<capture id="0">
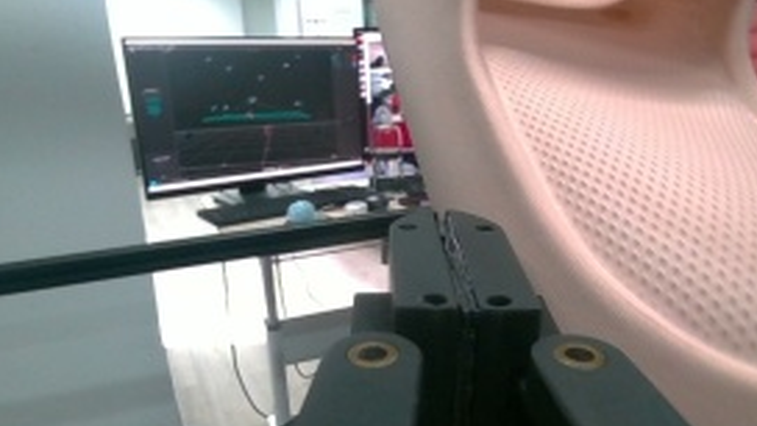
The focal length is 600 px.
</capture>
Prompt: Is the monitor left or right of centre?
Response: Left.

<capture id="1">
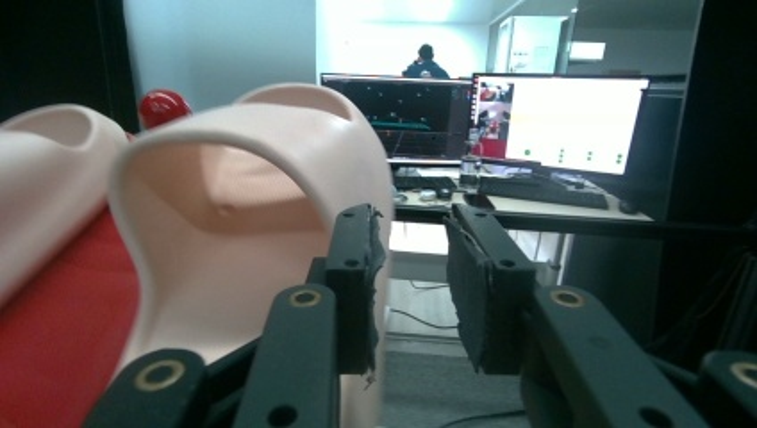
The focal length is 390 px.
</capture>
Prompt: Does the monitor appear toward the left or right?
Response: Right.

